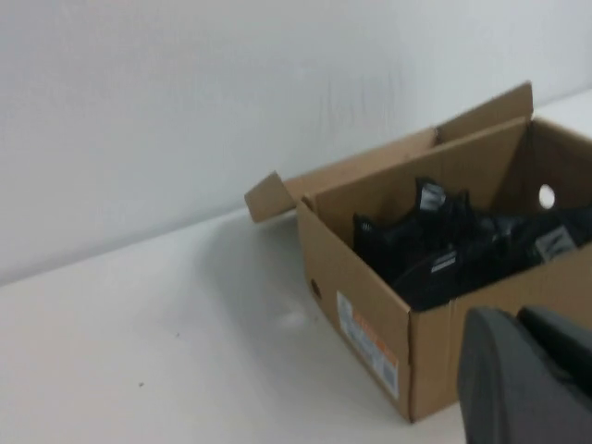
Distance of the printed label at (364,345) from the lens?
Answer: 0.526 meters
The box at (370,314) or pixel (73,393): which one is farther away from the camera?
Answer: Pixel (73,393)
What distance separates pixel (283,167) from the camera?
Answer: 0.860 meters
